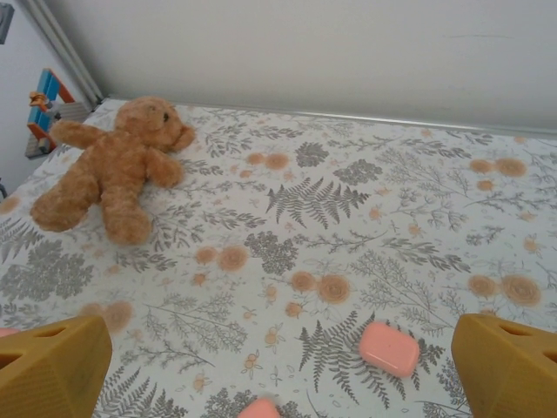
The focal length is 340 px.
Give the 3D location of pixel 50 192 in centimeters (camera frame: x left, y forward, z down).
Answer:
(32.2, 47.9, -2.3)

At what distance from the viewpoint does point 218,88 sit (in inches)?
29.86

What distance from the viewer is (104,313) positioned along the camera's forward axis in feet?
1.520

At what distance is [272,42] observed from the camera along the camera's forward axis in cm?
62.9

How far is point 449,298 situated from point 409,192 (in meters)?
0.168

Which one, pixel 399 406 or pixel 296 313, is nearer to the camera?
pixel 399 406

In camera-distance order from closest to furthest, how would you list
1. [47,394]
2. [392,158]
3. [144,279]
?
[47,394] < [144,279] < [392,158]

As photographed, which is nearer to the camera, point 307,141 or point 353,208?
point 353,208

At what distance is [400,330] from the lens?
0.391 meters

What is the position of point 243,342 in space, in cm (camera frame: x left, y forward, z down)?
(4.3, 41.0, 16.1)

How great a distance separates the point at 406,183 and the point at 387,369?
0.276 metres

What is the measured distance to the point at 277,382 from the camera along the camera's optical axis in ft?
1.235

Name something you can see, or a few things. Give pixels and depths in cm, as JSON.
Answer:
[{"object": "teddy bear", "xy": [114, 170], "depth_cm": 54.5}]

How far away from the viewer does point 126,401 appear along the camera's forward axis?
38.8 cm

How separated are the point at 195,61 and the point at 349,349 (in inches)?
24.93

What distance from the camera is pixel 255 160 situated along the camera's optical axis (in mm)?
603

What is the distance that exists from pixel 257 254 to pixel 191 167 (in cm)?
23.1

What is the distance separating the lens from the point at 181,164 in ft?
2.057
